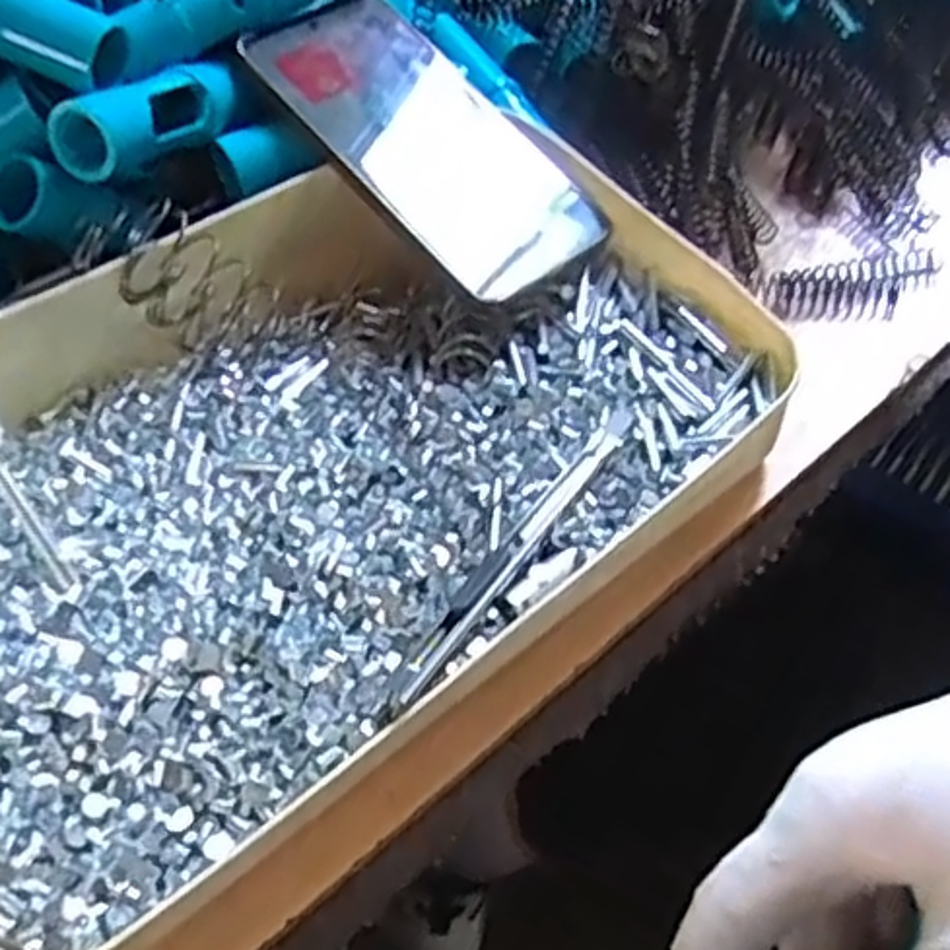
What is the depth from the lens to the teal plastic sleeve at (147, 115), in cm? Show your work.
Opposite edges: (50, 153), (247, 93)
Physical size across the line of sight ≈ 8.1 cm
Size in pixels = √((247 - 50)² + (153 - 93)²) = 206 px
Focal length ≈ 1100 px
Depth = focal length · physical size / size in pixels = 1100 · 8.1 / 206 = 43.3 cm
